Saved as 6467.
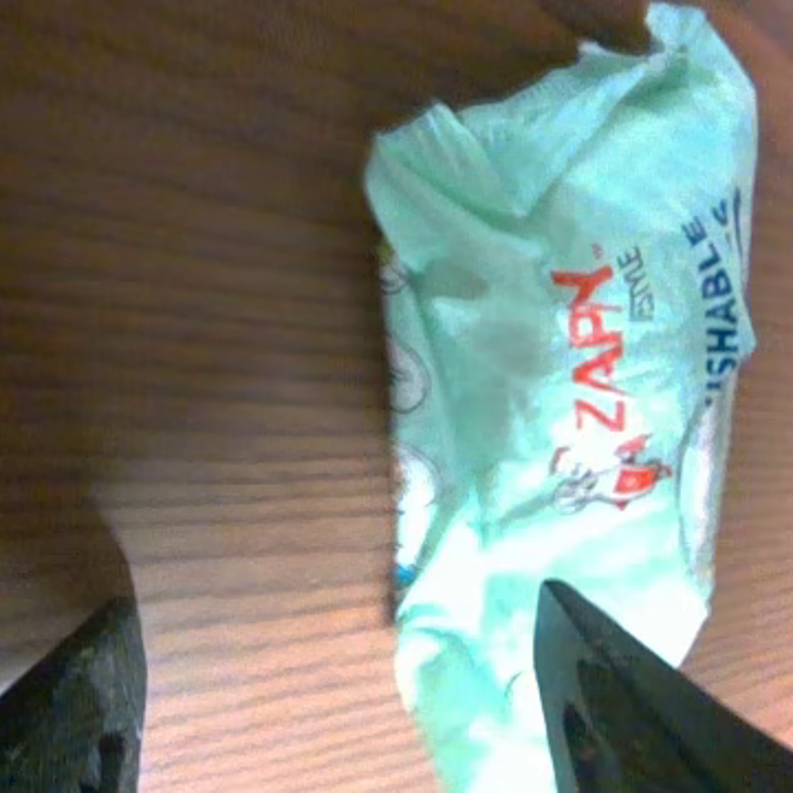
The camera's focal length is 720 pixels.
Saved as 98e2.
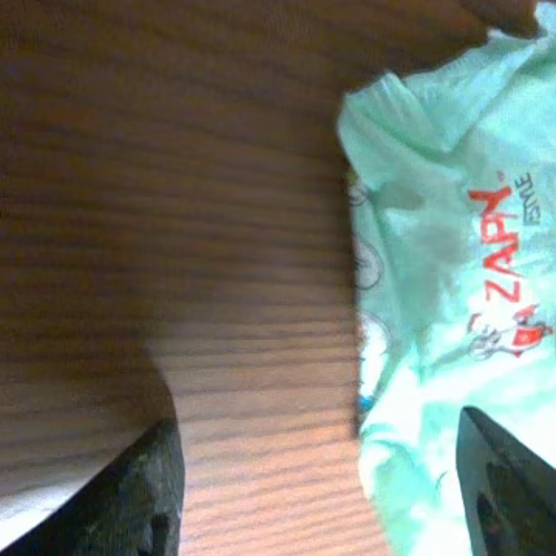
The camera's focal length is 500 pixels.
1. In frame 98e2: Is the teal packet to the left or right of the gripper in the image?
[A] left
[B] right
B
